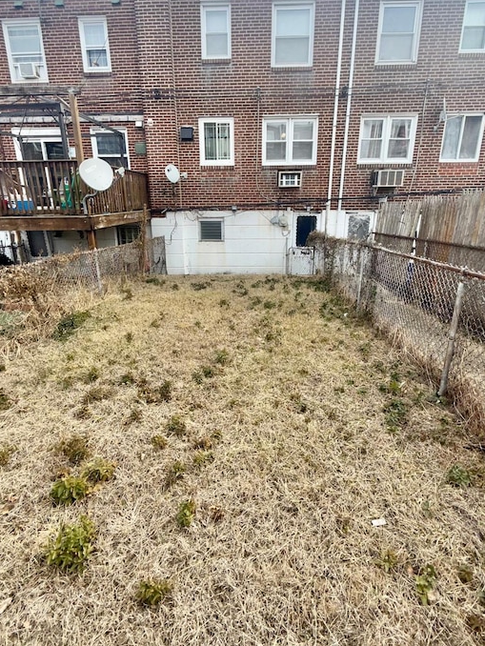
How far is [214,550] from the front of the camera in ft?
6.91

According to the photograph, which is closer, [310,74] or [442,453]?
[442,453]

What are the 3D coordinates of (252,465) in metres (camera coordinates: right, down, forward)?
(0.07, 1.13, 2.74)

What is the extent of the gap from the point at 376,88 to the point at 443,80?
71.7 inches

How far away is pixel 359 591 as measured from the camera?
1.89m

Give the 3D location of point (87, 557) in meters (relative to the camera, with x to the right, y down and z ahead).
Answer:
(-0.92, 1.38, 2.06)

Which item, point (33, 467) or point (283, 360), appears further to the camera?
point (283, 360)

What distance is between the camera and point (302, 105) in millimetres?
8907

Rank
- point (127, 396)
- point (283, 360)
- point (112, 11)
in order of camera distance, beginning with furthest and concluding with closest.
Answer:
point (112, 11) > point (283, 360) > point (127, 396)

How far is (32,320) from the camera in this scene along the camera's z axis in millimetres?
5074

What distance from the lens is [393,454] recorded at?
2841mm

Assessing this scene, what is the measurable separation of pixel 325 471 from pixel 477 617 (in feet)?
3.58

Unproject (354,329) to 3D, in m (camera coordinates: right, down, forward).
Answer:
(1.89, 0.08, 5.51)

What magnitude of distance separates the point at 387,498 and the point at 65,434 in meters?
2.76

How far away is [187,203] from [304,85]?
4797mm

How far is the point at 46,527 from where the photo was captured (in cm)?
226

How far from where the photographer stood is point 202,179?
9643mm

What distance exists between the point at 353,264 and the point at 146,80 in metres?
7.86

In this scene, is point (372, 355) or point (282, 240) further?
point (282, 240)

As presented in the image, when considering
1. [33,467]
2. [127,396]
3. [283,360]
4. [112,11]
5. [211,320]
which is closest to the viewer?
[33,467]

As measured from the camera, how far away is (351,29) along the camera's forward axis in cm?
820

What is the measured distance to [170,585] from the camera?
1916 mm

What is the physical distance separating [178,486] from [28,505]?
1046mm
